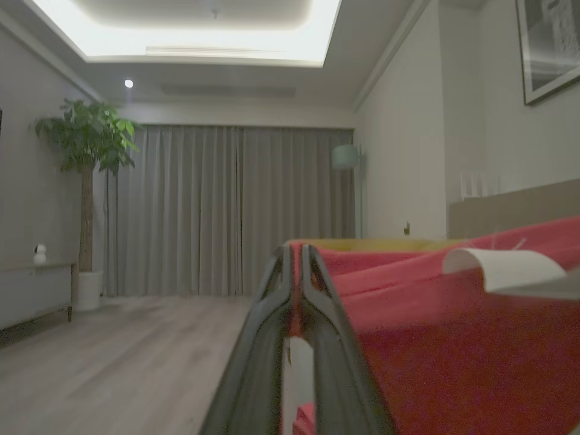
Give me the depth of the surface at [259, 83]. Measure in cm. Around 325 cm.
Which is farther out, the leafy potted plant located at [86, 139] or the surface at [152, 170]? The surface at [152, 170].
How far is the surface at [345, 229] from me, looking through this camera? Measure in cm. Around 360 cm.
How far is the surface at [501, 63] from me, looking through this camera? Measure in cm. Around 165 cm.
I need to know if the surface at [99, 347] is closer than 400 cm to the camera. Yes.
